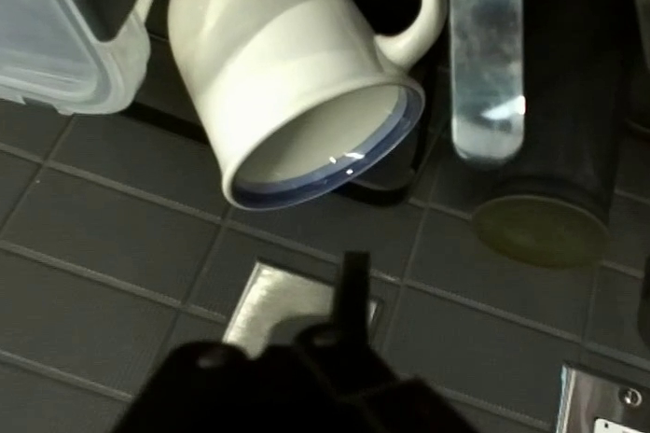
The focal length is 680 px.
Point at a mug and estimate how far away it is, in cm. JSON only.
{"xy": [283, 39], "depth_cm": 25.3}
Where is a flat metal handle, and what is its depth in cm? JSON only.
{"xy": [489, 21], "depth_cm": 15.6}
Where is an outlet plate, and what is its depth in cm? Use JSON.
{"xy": [586, 399], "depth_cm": 34.2}
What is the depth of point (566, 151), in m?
0.282
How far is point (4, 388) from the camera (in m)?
0.306
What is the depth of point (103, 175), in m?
0.355
